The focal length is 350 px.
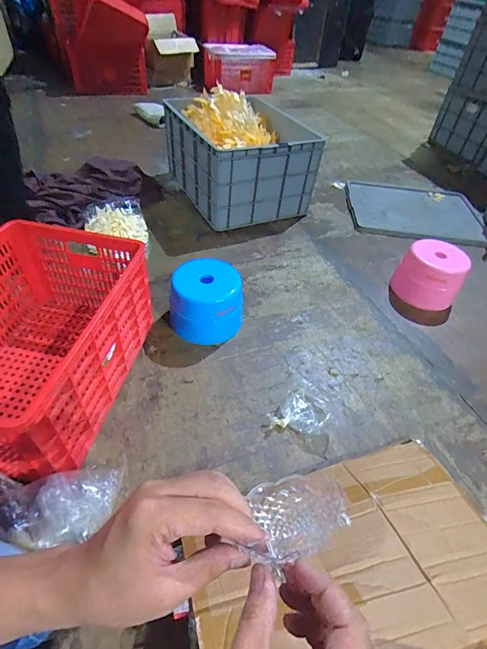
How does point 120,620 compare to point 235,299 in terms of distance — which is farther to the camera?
point 235,299

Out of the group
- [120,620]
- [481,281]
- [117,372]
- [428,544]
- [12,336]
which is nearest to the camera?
[120,620]

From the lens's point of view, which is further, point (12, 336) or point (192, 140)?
point (192, 140)

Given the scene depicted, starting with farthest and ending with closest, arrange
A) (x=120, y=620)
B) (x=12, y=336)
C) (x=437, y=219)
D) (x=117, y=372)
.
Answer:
(x=437, y=219) > (x=12, y=336) > (x=117, y=372) > (x=120, y=620)

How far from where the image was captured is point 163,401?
3.324 feet

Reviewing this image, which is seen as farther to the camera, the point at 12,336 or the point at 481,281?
the point at 481,281

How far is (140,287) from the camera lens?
1.05 metres

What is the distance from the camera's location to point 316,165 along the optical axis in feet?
5.49

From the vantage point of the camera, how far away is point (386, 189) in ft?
7.06

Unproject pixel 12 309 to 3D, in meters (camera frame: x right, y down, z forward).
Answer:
(-0.737, -0.047, 1.119)

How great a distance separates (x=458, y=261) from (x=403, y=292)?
0.23 m

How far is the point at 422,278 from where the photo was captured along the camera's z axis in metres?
1.31

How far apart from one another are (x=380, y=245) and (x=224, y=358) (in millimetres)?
1027

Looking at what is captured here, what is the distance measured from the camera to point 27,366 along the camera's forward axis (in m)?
1.05

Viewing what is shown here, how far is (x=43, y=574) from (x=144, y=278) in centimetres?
90.5

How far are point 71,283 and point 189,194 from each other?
2.876 feet

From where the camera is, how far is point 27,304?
117.2 cm

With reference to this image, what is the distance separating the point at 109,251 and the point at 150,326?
0.918 feet

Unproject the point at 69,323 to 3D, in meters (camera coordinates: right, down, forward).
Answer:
(-0.585, -0.003, 1.181)

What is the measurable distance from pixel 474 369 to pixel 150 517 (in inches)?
50.47

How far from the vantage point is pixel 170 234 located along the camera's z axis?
5.305 ft

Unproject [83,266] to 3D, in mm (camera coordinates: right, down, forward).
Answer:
(-519, -189, 1138)

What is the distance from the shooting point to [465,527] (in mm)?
739
